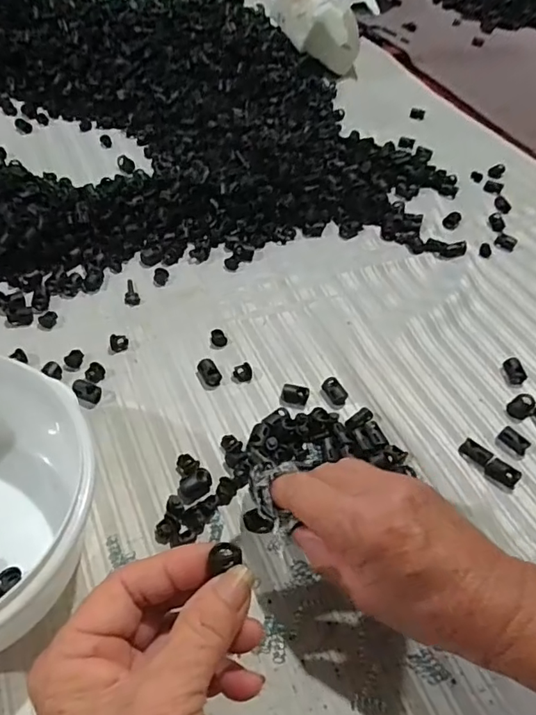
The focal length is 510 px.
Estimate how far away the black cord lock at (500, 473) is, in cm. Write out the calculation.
Opposite edges: (486, 464), (517, 483)
Physical span: about 2.5 cm
Apparent span = sqrt((517 - 486)^2 + (483 - 464)^2) = 36 px
Depth = focal length * physical span / apparent span = 510 * 2.5 / 36 = 35.4 cm
